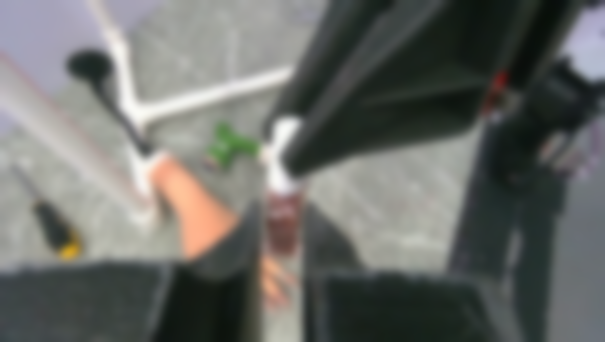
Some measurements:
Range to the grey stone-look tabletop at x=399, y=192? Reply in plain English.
Maybe 46.1 cm.
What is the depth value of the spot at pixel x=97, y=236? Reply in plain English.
Maybe 42.1 cm.
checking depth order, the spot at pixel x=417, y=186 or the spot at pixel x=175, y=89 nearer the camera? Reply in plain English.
Going with the spot at pixel x=417, y=186.
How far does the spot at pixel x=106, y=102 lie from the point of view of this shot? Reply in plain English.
It's about 49.5 cm away.
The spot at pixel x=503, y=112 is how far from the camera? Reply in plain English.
It's roughly 12.4 cm from the lens.
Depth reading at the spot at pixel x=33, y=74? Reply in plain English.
I'd say 50.3 cm.
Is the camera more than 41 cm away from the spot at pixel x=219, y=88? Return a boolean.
True
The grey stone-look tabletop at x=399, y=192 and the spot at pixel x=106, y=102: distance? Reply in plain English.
~48.6 cm
